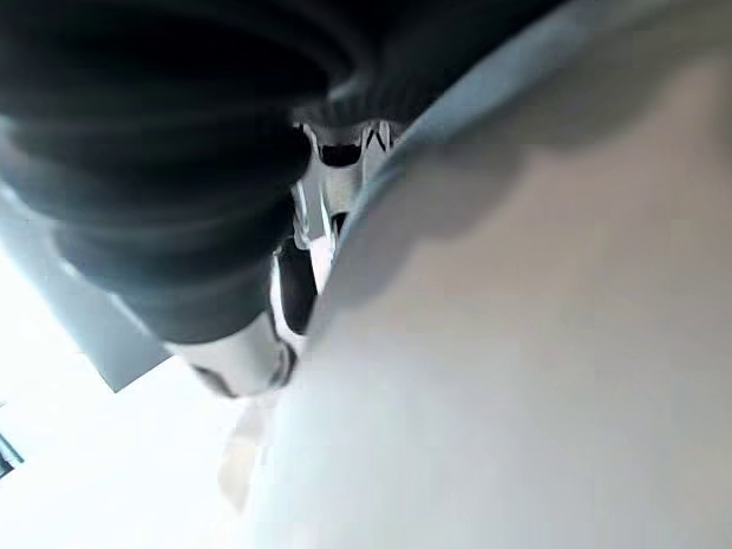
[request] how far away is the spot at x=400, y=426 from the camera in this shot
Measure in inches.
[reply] 3.4 inches
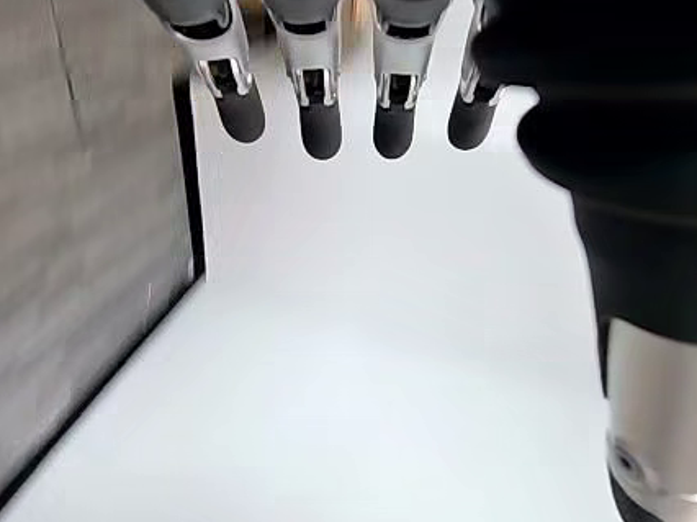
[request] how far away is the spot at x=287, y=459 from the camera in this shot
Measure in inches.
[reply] 41.8 inches
